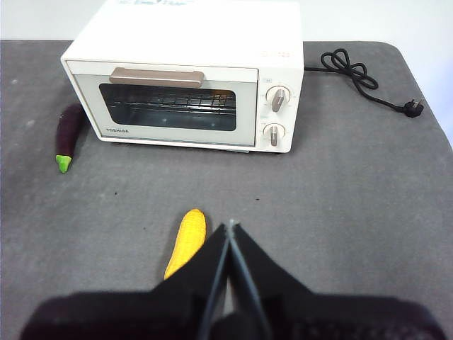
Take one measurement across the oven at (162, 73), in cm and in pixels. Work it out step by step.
Real size ≈ 35.8 cm
Edge pixels: (65, 70), (302, 79)
Size in the image = sqrt((302 - 65)^2 + (79 - 70)^2) = 237 px
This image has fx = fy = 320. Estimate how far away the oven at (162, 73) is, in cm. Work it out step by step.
Depth = focal length * real size / size in the image = 320 * 35.8 / 237 = 48.3 cm
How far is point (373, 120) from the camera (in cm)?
67.7
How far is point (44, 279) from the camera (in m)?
0.46
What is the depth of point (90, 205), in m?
0.54
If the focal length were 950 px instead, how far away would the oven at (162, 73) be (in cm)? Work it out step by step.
Depth = focal length * real size / size in the image = 950 * 35.8 / 237 = 143.5 cm
